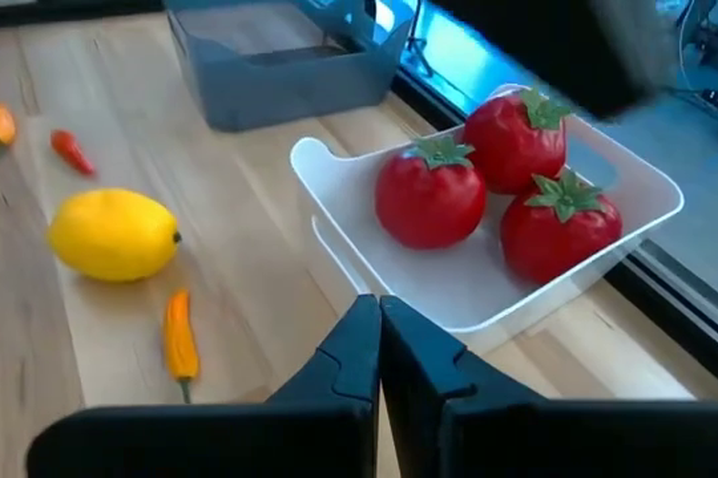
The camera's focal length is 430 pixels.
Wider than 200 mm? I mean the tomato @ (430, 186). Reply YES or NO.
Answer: NO
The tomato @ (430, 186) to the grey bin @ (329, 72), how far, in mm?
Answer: around 170 mm
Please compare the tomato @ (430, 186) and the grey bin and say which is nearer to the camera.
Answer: the tomato
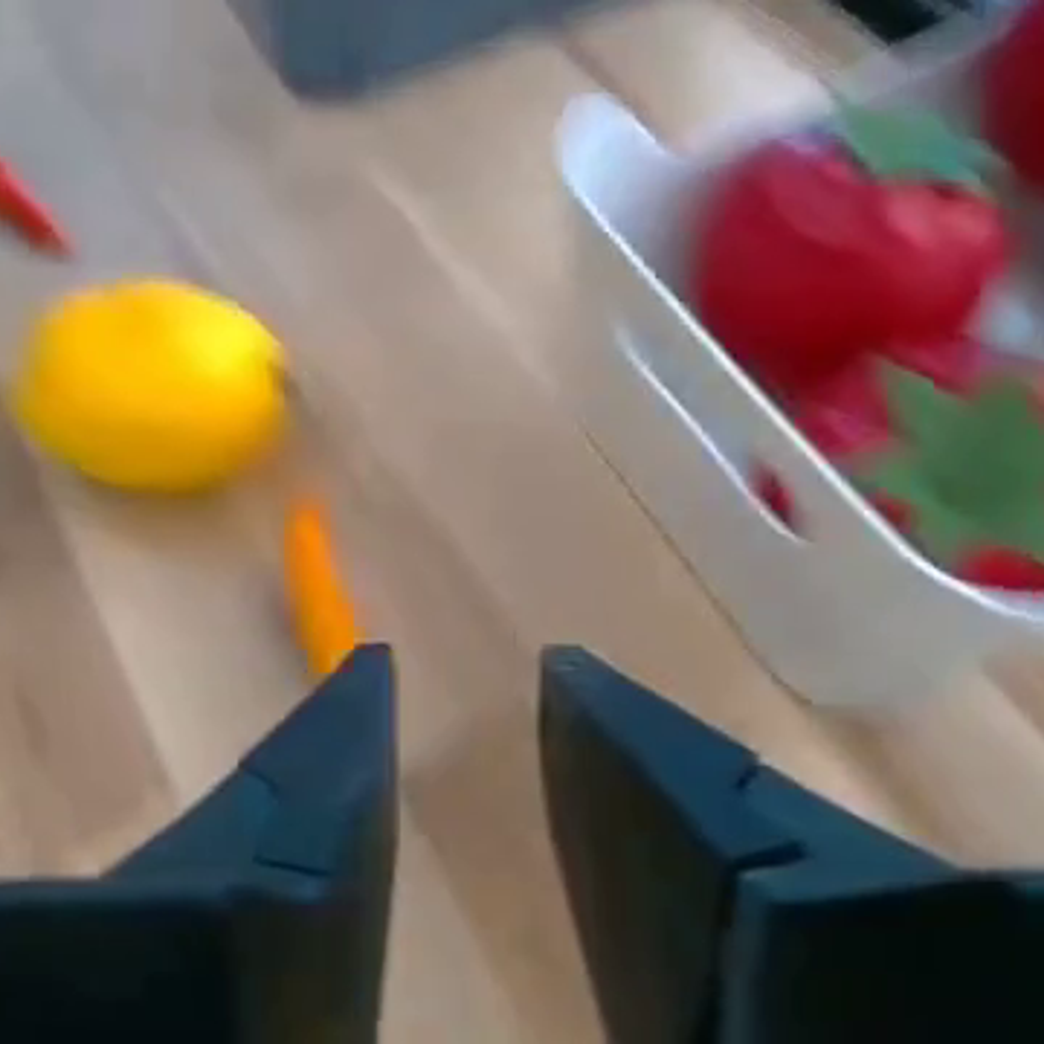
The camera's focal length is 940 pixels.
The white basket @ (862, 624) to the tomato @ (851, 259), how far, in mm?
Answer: around 80 mm
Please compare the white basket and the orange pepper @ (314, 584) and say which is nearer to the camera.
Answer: the white basket
